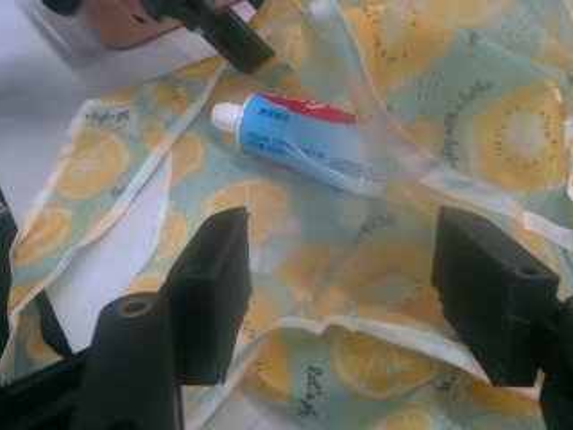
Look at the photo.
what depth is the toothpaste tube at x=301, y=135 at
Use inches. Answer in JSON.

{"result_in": 7.9}

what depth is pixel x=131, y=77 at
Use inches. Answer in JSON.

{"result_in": 12.7}

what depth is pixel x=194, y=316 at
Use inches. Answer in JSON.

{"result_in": 2.9}

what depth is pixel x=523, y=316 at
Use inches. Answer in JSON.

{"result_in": 2.7}

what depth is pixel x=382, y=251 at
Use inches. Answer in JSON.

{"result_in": 7.1}

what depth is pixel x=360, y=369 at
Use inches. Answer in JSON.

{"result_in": 6.2}

